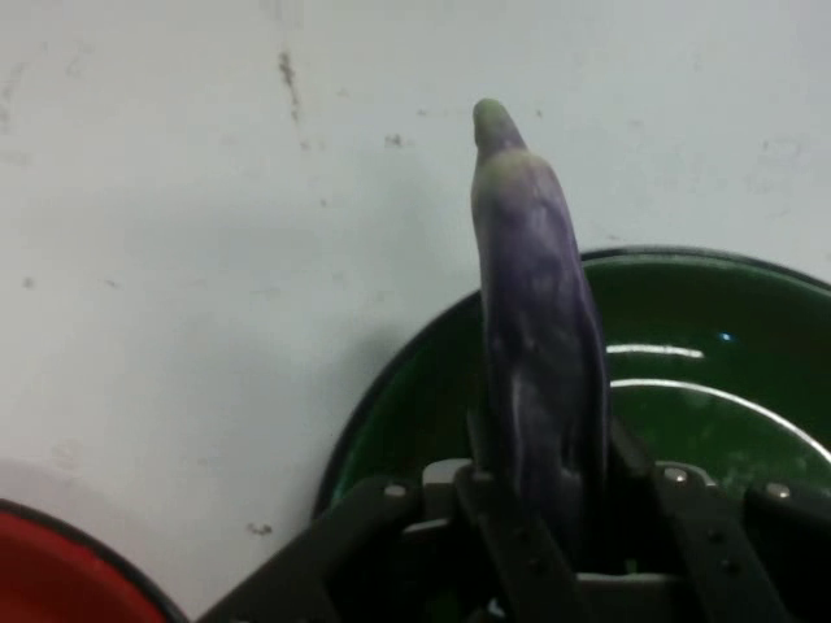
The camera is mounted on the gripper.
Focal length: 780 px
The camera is 25.2cm above the tabletop.
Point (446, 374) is 2.4cm above the tabletop.
